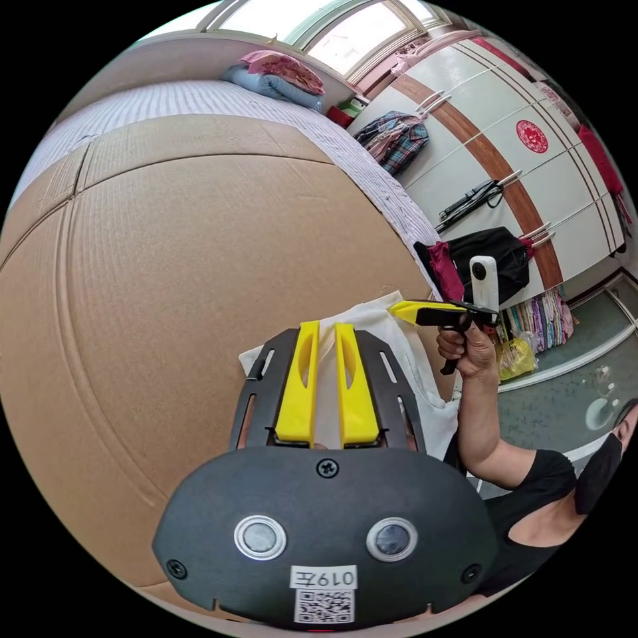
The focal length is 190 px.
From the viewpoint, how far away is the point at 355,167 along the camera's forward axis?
0.820 m

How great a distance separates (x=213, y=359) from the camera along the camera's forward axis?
0.201 metres

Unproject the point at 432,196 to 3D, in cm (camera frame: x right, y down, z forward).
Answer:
(131.9, -154.0, 172.9)

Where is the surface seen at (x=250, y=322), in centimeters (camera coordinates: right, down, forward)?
(-9.9, -0.2, 24.2)

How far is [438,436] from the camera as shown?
35.7 centimetres

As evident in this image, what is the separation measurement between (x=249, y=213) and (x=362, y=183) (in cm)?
73.3

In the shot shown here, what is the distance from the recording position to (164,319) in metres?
0.178

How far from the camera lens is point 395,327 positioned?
14.17 inches

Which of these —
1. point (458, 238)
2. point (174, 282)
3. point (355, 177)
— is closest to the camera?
point (174, 282)

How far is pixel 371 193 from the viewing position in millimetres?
757

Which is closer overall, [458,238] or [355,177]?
[355,177]

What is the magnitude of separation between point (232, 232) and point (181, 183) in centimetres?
16.7

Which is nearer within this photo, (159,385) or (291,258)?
(159,385)

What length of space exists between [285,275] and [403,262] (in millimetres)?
449

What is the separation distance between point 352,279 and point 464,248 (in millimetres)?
2064

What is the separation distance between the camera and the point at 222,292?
0.762ft

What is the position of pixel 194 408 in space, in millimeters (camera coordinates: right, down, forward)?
(-146, 96, 170)

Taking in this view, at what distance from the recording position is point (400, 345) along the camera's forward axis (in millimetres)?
348

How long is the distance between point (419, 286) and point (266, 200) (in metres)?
0.536

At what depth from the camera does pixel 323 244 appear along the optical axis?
38.1cm

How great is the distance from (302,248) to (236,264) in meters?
0.136

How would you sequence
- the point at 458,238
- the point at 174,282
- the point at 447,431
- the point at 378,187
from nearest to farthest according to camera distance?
1. the point at 174,282
2. the point at 447,431
3. the point at 378,187
4. the point at 458,238
